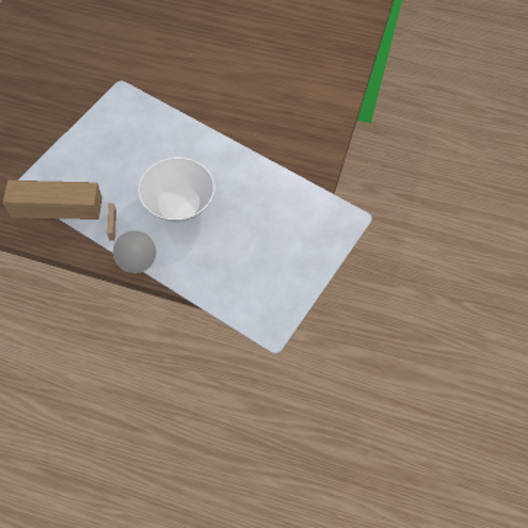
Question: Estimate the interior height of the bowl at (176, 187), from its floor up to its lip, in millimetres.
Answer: 47

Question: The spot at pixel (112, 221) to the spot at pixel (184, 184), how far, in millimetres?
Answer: 151

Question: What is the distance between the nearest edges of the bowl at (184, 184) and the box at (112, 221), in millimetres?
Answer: 53

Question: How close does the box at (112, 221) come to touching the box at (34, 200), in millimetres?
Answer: 19

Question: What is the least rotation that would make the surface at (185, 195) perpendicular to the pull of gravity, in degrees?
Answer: 1

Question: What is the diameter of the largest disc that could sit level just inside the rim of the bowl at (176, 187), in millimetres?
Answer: 127

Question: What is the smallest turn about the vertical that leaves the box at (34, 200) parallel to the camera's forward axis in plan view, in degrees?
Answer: 88

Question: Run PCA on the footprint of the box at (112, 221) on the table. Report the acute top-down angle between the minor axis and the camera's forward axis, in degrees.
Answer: 86

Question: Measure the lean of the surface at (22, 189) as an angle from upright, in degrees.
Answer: 90

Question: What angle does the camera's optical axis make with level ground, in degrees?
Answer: 61

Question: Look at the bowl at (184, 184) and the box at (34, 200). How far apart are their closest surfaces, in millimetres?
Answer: 74

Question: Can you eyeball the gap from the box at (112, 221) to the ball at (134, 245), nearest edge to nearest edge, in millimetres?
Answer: 25

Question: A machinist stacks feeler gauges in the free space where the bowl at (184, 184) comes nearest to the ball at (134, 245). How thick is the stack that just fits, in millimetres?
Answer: 36

